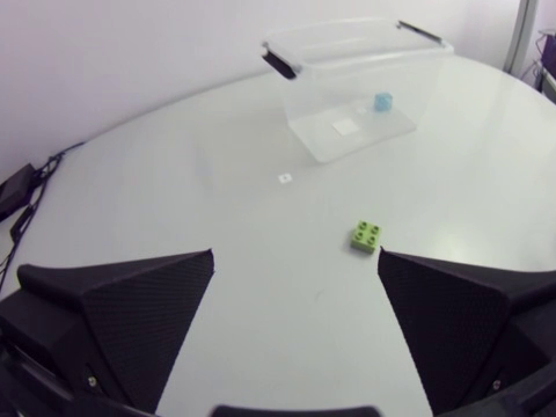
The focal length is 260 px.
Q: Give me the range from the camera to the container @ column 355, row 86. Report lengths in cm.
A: The depth is 31.2cm.
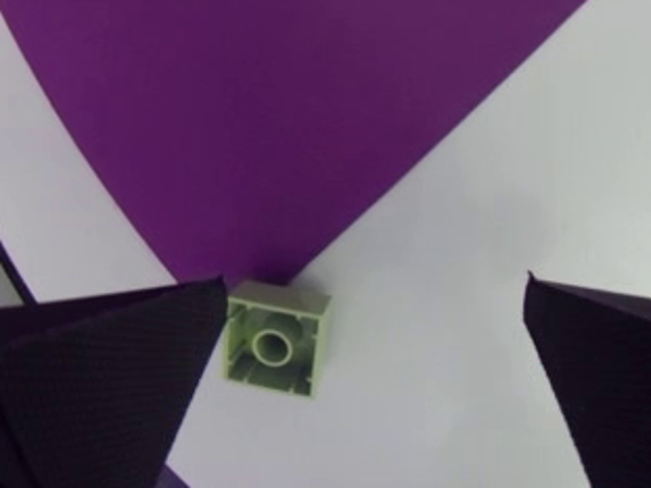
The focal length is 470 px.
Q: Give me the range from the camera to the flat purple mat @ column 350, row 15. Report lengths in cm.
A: The depth is 14.7cm.
